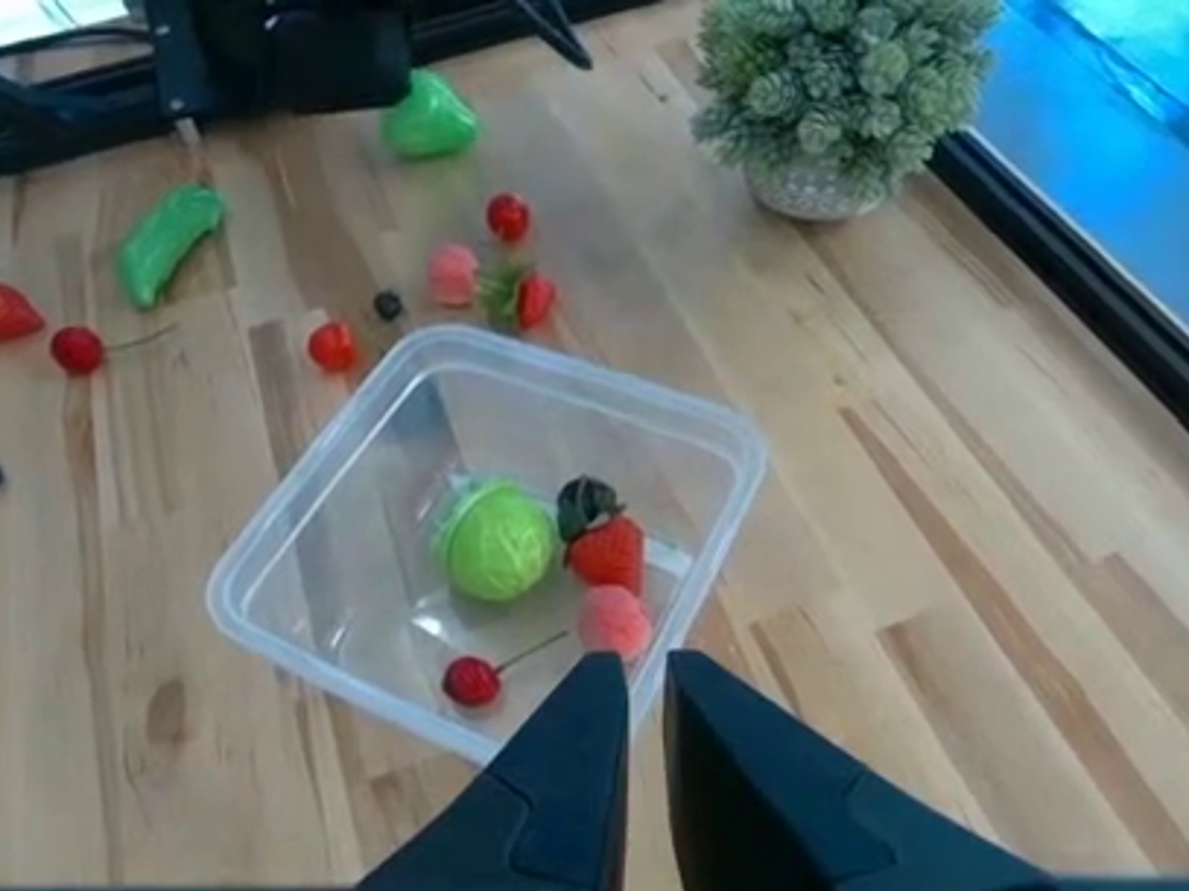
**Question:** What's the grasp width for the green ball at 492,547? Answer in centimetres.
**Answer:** 4.4 centimetres

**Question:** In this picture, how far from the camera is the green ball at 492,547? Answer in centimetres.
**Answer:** 38.8 centimetres

